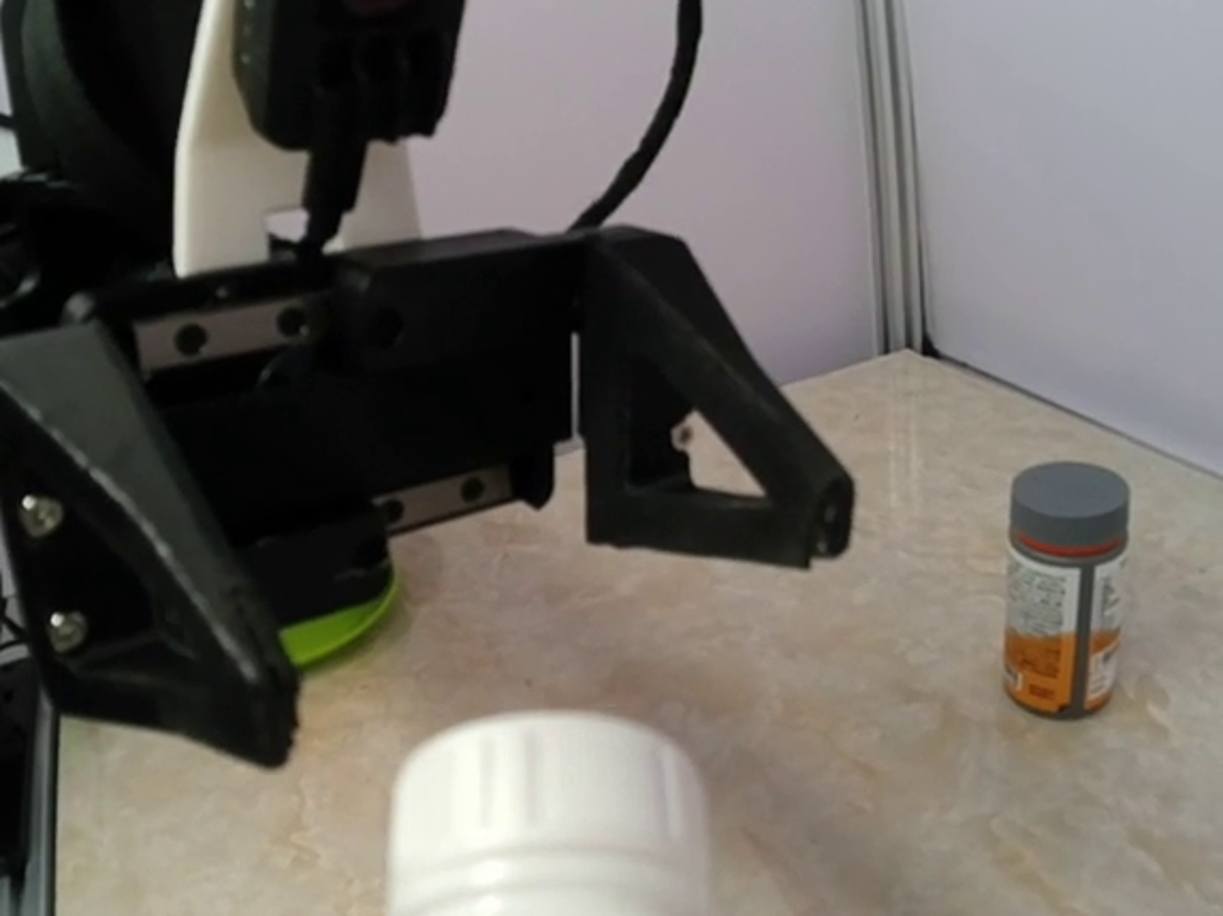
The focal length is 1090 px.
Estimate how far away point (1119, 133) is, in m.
0.665
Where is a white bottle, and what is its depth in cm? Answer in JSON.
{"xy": [547, 840], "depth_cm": 8.3}
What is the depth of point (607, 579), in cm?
64.9
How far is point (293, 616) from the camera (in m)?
0.206
